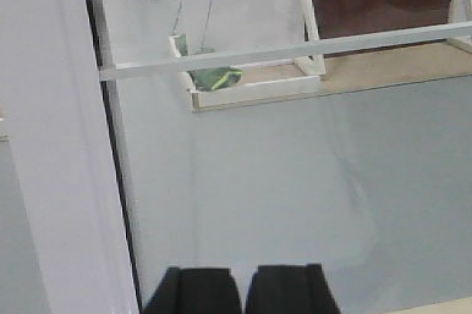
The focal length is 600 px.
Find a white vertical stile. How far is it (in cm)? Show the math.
Position in the image: (49, 132)
Edge pixels: (9, 136), (104, 114)
Size in pixels = √((104 − 9)² + (136 − 114)²) = 98 px
Real size ≈ 7.6 cm
Distance from the camera = focal length × real size / size in pixels = 600 × 7.6 / 98 = 46.5 cm
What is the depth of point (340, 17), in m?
0.500
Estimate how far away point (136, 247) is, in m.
0.558
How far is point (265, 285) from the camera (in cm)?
10.3
